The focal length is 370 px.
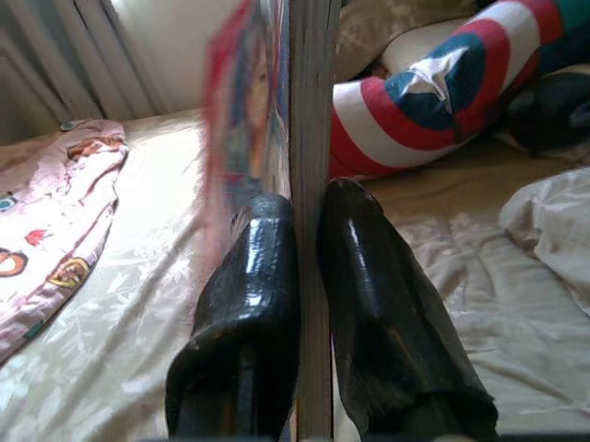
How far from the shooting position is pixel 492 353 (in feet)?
1.43

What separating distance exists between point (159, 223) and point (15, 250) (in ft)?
0.96

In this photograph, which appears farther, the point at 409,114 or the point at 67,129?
the point at 67,129

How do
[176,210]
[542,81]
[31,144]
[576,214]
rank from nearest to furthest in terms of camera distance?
[576,214]
[542,81]
[176,210]
[31,144]

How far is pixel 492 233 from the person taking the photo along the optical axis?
0.60m

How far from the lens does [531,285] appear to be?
0.51m

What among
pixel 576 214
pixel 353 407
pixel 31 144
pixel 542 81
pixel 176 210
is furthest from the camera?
pixel 31 144

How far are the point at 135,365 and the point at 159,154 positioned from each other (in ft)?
2.37

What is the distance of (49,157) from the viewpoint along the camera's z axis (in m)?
1.07

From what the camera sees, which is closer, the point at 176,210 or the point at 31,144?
the point at 176,210

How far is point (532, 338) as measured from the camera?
443 millimetres

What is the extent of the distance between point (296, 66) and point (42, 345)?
0.65 meters

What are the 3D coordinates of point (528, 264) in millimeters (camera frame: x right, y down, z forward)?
(348, 67, 535)

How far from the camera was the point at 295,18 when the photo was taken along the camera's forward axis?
0.07m

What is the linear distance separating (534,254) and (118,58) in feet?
4.49

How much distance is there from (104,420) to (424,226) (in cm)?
55.1

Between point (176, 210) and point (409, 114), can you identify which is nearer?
point (409, 114)

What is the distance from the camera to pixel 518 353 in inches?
16.93

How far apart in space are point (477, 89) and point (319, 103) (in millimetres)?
726

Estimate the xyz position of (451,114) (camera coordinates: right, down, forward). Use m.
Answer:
(0.297, -0.197, 0.682)

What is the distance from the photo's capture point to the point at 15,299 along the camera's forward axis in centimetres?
61.6

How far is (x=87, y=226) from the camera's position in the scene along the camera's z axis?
76.8 centimetres

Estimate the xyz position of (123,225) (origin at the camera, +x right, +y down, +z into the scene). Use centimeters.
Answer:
(-36.9, 1.2, 79.8)
